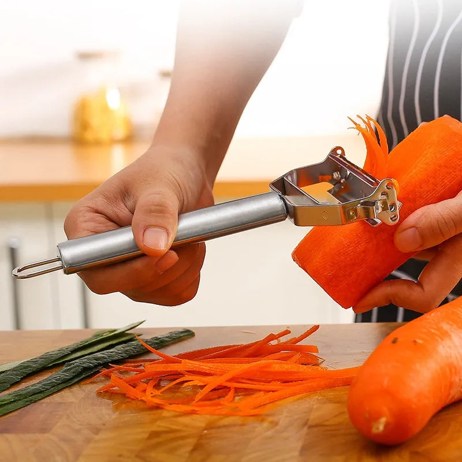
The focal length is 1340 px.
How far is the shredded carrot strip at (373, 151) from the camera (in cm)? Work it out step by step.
Endpoints: (361, 116), (380, 180)
True size ≈ 3.4 cm
Apparent size = √((380 − 361)² + (180 − 116)²) = 67 px
Depth = focal length × true size / apparent size = 1340 × 3.4 / 67 = 68.0 cm
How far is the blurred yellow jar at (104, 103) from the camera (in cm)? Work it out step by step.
Endpoints: (102, 51), (102, 144)
True size ≈ 10.9 cm
Apparent size = 144 − 51 = 93 px
Depth = focal length × true size / apparent size = 1340 × 10.9 / 93 = 157.1 cm
